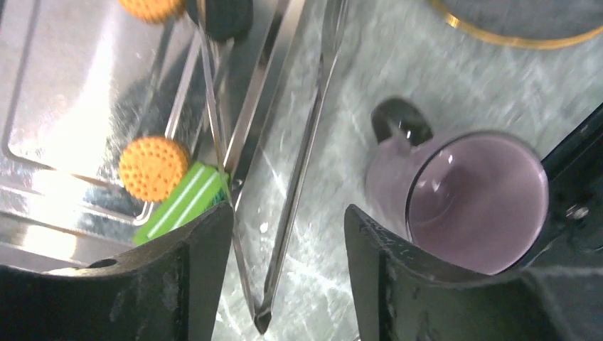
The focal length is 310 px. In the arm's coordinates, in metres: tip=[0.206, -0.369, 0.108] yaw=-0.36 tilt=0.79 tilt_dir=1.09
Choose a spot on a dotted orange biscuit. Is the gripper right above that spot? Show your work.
Dotted orange biscuit: pixel (153, 161)
Where the gripper would land: (278, 181)
Error right in the picture ≈ -0.092 m
Error up in the picture ≈ 0.017 m
Picture right, in the arm's axes = (cos(yaw), sin(yaw)) = (cos(-0.36), sin(-0.36)) = (0.936, -0.352)
Picture up, in the arm's axes = (-sin(yaw), cos(yaw)) = (0.352, 0.936)
Move = error right · picture right + error up · picture up = -0.092 · (0.936, -0.352) + 0.017 · (0.352, 0.936) = (-0.080, 0.048) m
Goal = tip + move = (0.206, -0.369) + (-0.080, 0.048) = (0.126, -0.321) m
Distance to move = √((-0.080)² + 0.048²) = 0.093 m
Lined up (within 0.02 m)? 0.093 ≥ 0.02, so no
